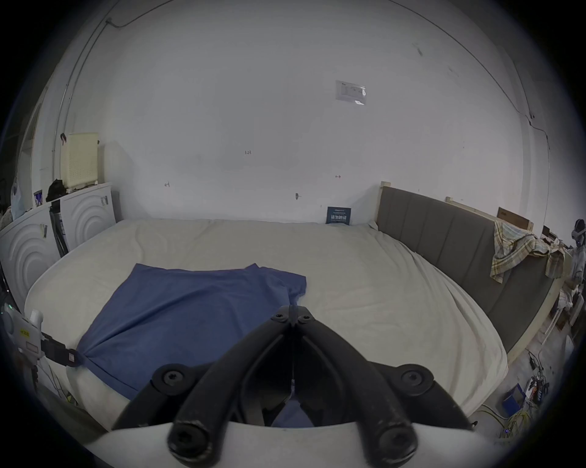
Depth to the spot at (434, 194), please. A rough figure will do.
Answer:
1208 mm, roughly.
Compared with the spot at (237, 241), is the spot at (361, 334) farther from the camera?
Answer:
No.
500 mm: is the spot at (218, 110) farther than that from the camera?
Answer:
Yes.
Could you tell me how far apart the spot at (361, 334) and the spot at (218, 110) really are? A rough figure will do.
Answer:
About 1389 mm apart.
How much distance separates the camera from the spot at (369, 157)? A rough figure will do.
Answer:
About 1087 mm from the camera.
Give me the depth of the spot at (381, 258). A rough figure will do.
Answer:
Estimated at 691 mm.
